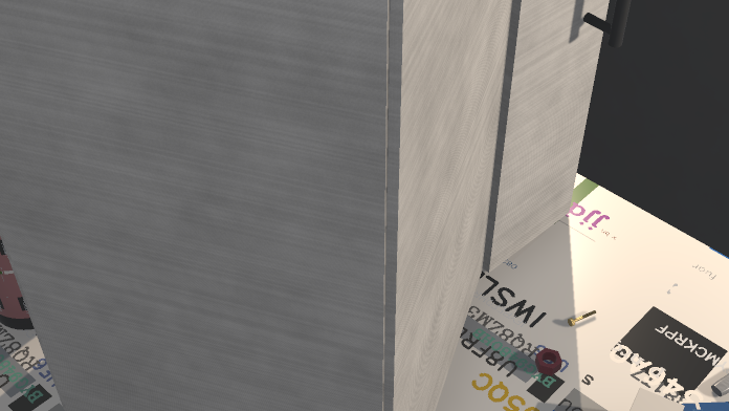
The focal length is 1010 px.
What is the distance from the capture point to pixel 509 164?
828 millimetres

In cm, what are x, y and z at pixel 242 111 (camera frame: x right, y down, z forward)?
(-5.7, -4.4, 47.3)

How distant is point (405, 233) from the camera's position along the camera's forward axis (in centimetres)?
52.0

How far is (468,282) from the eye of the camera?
2.739ft

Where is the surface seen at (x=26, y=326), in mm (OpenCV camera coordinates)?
(-287, 103, 866)

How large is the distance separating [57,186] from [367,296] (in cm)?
18.0

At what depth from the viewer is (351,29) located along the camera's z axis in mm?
422

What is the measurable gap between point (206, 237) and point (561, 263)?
0.46 m

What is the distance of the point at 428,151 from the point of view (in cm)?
53.3

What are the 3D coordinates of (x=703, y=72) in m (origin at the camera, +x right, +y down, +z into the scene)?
(0.403, -0.158, 1.185)

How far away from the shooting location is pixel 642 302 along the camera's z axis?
88.6 cm

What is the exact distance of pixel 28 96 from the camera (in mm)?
514

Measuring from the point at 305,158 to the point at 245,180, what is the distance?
40mm

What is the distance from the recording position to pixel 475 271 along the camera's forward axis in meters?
0.86

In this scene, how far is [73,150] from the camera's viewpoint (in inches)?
20.90
